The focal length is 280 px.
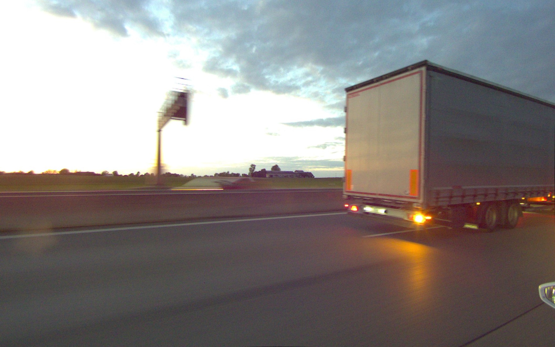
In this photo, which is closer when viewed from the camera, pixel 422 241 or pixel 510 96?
pixel 422 241

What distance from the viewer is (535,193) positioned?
9.35 m

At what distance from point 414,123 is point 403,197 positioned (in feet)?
5.16

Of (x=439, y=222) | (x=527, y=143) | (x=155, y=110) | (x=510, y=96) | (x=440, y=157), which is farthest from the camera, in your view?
(x=155, y=110)

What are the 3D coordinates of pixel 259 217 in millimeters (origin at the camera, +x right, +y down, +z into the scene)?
(-692, 1400, 9853)

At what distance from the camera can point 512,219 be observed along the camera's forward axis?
10297 millimetres

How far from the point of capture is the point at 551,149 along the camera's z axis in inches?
392

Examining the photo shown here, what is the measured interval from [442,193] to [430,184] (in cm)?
33

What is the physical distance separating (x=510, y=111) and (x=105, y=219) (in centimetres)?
1196

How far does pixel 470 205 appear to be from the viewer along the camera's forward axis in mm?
7454

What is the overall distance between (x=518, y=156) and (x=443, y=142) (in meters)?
3.97

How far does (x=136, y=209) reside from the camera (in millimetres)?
8399

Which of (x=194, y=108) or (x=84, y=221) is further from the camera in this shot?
(x=194, y=108)

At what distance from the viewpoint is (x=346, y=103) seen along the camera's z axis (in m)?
6.23

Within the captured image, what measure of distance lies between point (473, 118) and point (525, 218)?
6.09m

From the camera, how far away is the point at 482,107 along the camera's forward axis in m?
7.59

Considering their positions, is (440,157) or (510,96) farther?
(510,96)

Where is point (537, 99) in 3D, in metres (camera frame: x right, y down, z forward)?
(8.27, -2.34, 9.13)

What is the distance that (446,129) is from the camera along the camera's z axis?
662 cm

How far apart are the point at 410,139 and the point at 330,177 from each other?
6.11ft

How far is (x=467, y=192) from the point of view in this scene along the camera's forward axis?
7174mm

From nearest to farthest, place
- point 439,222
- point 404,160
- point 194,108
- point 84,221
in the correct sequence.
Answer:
point 404,160, point 439,222, point 84,221, point 194,108

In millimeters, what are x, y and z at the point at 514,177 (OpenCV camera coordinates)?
(7125, 59, 8624)
